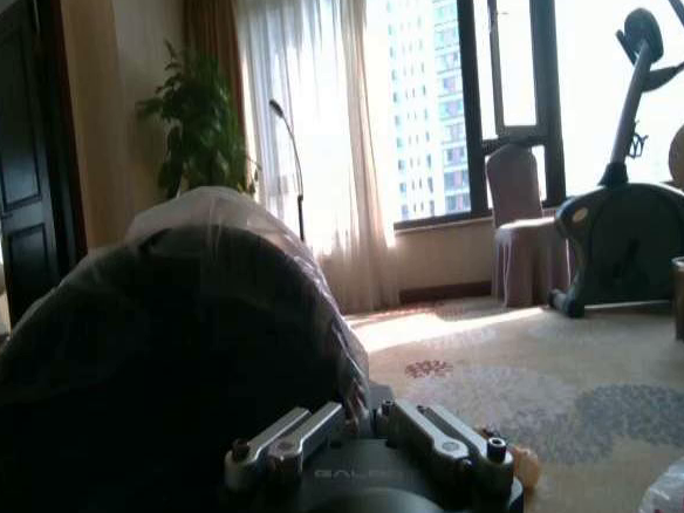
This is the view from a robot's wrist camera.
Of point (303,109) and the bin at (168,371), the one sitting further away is point (303,109).
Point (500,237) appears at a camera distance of 2.81m.
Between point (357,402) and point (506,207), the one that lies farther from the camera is point (506,207).
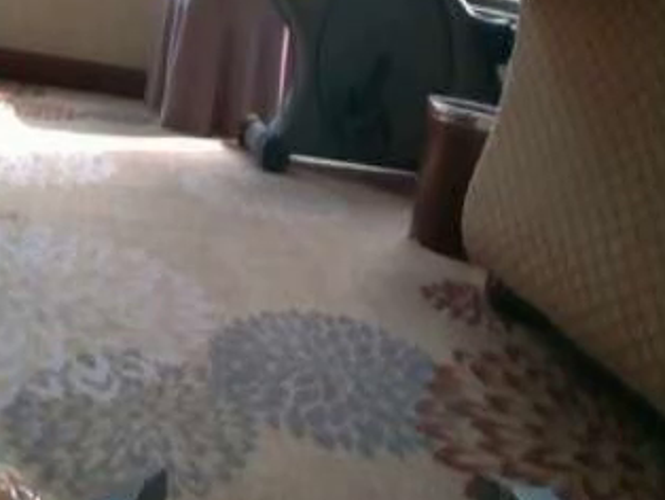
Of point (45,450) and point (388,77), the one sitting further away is point (388,77).
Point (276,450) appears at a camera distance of 0.77m.
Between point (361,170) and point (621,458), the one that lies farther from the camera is point (361,170).
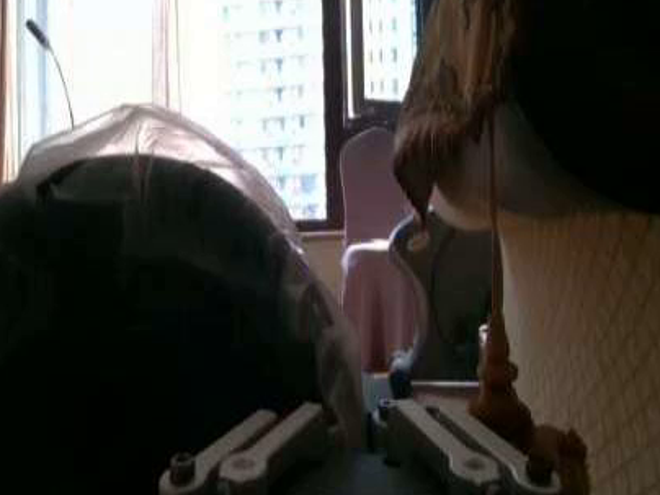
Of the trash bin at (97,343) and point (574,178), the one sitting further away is point (574,178).
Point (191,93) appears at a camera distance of 2.98m.
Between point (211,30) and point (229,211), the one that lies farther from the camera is point (211,30).
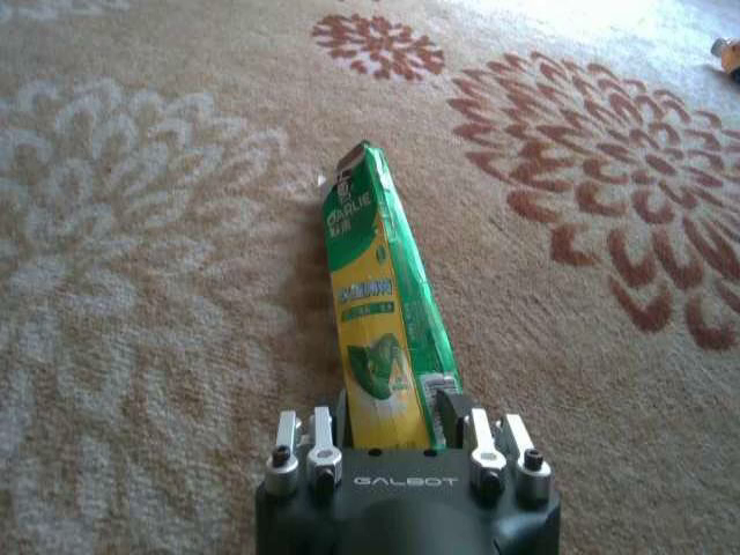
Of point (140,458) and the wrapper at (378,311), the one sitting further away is the wrapper at (378,311).
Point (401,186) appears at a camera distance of 0.36m.
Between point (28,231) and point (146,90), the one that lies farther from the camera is point (146,90).
